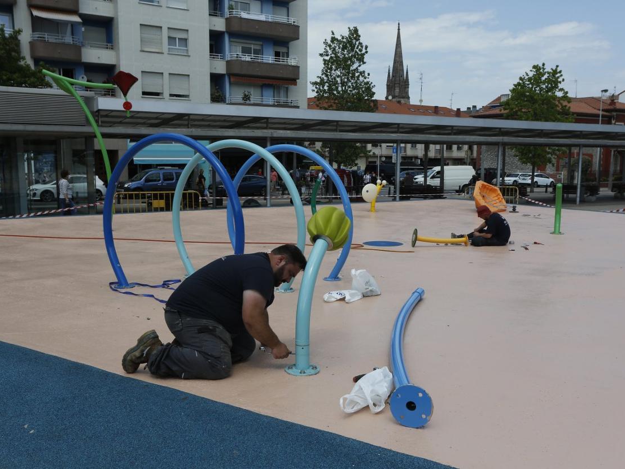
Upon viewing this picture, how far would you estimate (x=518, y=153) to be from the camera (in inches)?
1609

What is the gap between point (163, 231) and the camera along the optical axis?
14.6m

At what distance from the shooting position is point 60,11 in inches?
1405

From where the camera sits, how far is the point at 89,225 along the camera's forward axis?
15522 millimetres

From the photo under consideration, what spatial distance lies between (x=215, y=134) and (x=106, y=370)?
17.2 m

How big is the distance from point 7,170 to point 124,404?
17327mm

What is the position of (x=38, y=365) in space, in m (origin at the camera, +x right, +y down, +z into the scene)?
(-2.26, 1.08, 4.65)

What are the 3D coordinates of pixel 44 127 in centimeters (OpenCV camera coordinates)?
(-845, -337, 1779)

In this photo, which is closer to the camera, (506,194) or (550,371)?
(550,371)

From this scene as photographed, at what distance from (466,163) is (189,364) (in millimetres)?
69087

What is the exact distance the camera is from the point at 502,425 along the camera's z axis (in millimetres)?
3631

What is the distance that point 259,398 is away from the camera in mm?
4044

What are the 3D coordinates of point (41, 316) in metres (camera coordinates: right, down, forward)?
(-3.05, 0.92, 6.35)

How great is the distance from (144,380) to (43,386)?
28.2 inches

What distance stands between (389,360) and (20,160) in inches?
689

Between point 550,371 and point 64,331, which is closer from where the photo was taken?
point 550,371

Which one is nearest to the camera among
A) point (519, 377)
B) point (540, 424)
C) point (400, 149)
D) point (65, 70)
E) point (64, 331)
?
point (540, 424)

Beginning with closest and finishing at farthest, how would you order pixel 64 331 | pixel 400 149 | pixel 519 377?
1. pixel 519 377
2. pixel 64 331
3. pixel 400 149

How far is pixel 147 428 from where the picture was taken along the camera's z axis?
3.53 m

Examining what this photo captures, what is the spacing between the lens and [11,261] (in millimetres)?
9862

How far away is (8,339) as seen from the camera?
5429 millimetres

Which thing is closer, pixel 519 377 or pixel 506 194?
pixel 519 377

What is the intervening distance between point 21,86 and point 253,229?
2090cm
